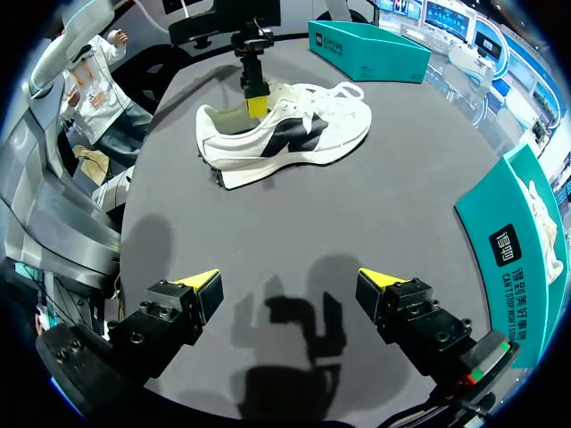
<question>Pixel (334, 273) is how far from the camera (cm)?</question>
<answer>21.7 cm.</answer>
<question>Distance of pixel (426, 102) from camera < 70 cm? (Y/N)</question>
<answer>Y</answer>
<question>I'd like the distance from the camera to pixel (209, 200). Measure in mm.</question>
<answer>It's 281 mm away.</answer>
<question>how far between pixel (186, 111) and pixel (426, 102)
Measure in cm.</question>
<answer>About 69.3 cm, straight-line.</answer>
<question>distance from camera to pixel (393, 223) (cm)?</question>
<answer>I'd estimate 23.8 cm.</answer>
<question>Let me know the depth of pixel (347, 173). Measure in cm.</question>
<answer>Close to 28.3 cm.</answer>
